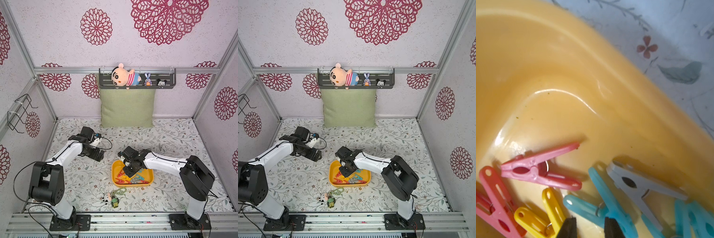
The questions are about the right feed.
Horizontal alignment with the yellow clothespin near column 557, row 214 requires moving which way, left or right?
Left
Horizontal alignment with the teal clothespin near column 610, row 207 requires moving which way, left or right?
Right
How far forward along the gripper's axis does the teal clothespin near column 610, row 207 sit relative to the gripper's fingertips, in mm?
16 mm
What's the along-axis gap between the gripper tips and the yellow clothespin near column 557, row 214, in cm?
1.6 cm
